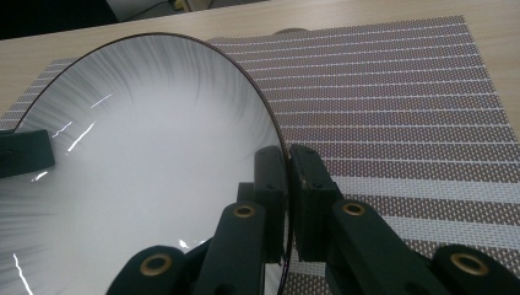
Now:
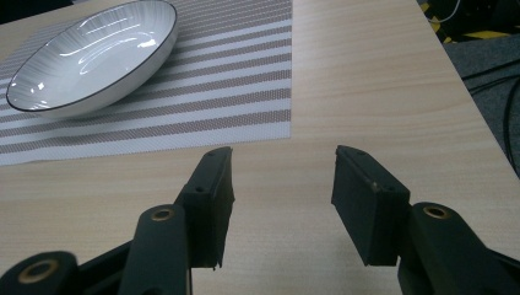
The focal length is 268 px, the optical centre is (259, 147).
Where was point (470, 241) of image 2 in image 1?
on the gripper
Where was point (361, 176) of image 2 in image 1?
on the gripper
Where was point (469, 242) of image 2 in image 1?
on the gripper
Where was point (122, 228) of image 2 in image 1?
out of view
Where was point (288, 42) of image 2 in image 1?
out of view
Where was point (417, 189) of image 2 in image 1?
out of view
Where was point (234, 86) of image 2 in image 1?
out of view
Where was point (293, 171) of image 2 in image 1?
out of view
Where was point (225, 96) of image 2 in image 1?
out of view
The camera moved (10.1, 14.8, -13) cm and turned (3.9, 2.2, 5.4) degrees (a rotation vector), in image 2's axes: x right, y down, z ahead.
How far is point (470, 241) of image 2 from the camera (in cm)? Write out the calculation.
Same point in image 1: it moves with the camera, so can't triangulate
Depth ≈ 5.6 cm
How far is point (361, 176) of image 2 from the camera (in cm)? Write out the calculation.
Same point in image 1: it moves with the camera, so can't triangulate
Depth ≈ 7.9 cm
